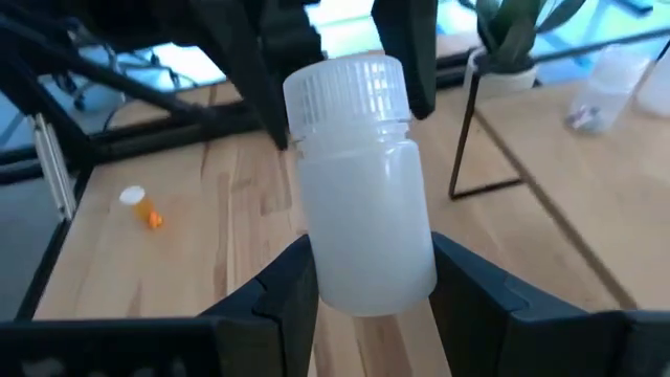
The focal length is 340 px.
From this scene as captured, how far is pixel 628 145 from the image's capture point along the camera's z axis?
0.266 m

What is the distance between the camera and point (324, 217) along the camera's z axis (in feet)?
0.285

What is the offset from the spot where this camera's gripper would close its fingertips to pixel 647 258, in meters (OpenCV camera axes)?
(0.178, 0.024, 0.097)

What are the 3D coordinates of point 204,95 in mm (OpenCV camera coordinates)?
(-265, -181, 651)

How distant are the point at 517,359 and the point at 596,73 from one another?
11.09 inches

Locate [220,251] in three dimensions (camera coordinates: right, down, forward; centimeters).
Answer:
(-15.1, 7.8, 42.0)

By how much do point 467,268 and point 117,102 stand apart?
77.1cm

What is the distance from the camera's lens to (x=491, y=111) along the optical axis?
31.1 cm

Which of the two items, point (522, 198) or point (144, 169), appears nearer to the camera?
point (522, 198)

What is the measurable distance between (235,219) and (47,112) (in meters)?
0.311

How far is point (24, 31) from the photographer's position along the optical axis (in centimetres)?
39.9

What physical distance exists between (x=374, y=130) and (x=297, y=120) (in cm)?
2.0

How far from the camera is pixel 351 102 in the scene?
8.3 cm

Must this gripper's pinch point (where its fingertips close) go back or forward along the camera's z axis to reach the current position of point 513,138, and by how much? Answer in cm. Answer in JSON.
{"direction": "forward", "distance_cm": 17.6}

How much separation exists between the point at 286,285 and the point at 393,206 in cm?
3.2

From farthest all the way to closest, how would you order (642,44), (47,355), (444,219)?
1. (444,219)
2. (642,44)
3. (47,355)

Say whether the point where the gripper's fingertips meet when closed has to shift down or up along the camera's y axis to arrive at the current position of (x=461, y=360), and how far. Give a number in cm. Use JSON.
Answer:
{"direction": "down", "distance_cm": 2.1}

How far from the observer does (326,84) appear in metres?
0.083

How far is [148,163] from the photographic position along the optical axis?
21.34 inches

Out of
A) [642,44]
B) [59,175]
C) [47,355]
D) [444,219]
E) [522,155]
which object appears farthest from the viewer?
[59,175]

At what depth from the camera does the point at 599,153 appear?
0.866 ft

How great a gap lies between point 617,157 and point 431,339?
22.2cm

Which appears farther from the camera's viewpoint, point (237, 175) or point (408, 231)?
point (237, 175)

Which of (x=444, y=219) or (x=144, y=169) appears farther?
(x=144, y=169)

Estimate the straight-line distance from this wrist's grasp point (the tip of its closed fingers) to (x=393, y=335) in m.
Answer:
0.260

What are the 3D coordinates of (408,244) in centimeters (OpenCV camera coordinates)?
(1.7, 1.4, 8.6)

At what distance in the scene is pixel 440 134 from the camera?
514mm
